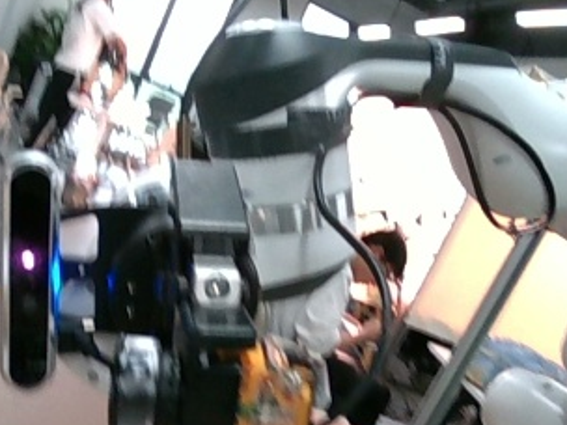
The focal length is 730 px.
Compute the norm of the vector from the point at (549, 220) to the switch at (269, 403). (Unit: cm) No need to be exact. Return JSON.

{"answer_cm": 41}

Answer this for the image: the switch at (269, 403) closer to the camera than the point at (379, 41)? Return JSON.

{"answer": true}

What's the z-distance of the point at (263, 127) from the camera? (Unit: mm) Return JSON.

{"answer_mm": 511}

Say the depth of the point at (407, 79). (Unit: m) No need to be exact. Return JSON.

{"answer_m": 0.58}

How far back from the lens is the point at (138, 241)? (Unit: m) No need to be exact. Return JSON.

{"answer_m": 0.36}

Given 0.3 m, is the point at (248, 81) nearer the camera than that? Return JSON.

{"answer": false}

